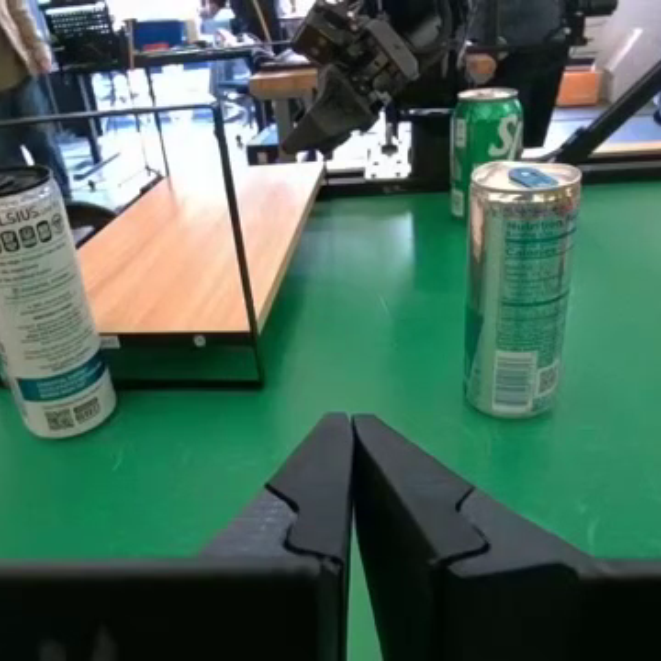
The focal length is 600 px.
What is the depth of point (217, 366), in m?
0.406
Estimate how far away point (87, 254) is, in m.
0.531
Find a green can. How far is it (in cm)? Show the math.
Pixel: (489, 112)
Endpoints: (452, 154), (518, 154)
Apparent span = 518 − 452 = 66 px
Actual span ≈ 6.2 cm
Depth = focal length × actual span ÷ apparent span = 600 × 6.2 ÷ 66 = 56.4 cm
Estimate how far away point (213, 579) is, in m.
0.035
